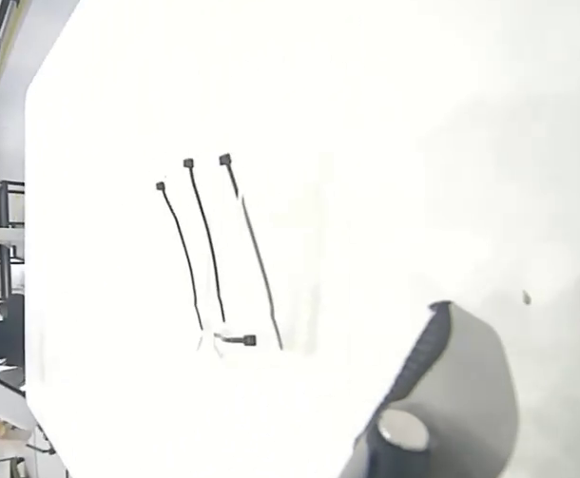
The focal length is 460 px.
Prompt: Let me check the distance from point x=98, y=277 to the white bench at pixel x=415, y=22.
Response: 35.2 centimeters

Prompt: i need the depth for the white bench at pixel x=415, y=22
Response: 19.2 centimeters

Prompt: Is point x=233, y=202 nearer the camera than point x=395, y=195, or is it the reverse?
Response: Point x=395, y=195

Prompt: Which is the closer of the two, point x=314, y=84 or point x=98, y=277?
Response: Point x=314, y=84

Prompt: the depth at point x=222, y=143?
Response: 27.3 centimeters

